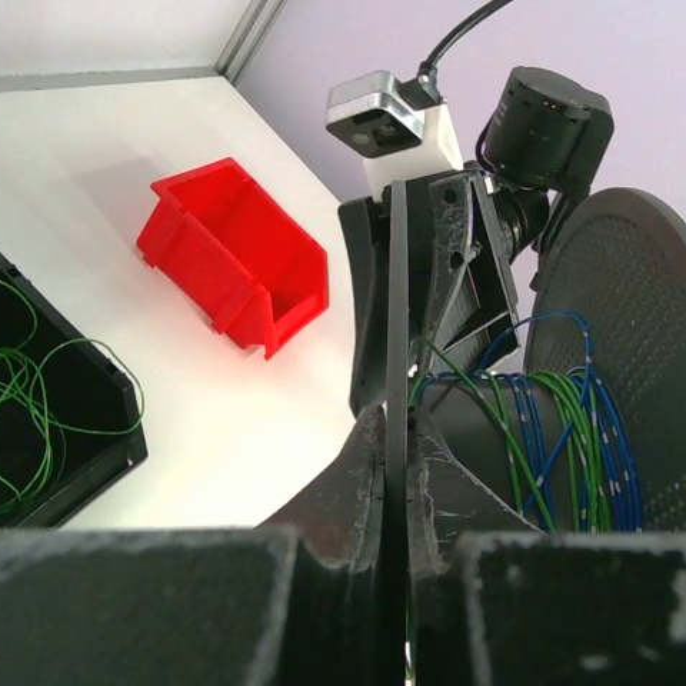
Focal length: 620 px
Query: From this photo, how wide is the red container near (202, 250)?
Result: approx. 5.2 inches
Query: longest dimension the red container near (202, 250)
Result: approx. 7.4 inches
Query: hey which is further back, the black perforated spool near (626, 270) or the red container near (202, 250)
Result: the red container
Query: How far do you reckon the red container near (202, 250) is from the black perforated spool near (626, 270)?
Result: approx. 18.2 inches
